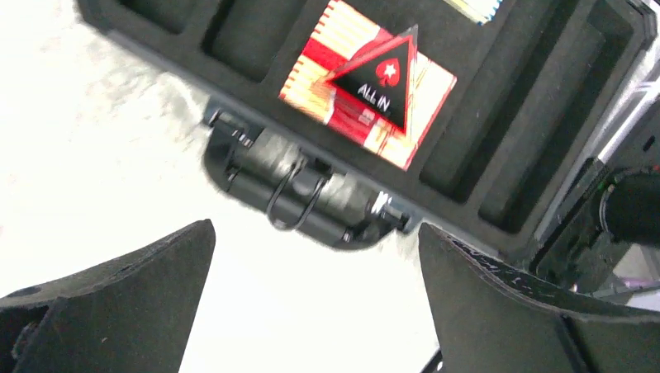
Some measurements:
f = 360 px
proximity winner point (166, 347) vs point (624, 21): point (166, 347)
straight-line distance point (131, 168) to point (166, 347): 184mm
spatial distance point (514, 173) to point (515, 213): 31mm
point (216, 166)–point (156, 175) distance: 52mm
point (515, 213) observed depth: 270mm
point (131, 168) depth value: 255mm
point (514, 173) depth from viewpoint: 275mm
